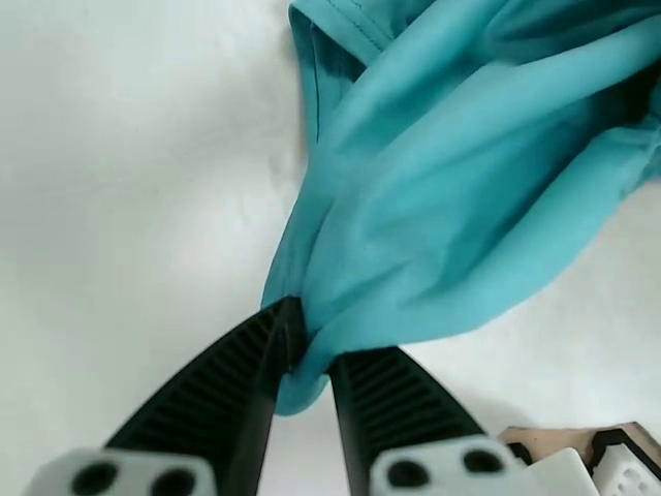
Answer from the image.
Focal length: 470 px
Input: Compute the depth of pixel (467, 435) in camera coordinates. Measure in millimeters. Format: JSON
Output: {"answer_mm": 84}
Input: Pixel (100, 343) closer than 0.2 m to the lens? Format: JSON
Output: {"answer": false}
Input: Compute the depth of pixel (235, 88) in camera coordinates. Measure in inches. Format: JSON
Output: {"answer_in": 9.9}
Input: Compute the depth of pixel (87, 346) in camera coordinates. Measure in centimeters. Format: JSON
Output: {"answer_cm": 30.5}
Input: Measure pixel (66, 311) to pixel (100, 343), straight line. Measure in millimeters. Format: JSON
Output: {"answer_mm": 30}
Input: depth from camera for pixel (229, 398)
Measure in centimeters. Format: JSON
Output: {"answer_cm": 9.5}
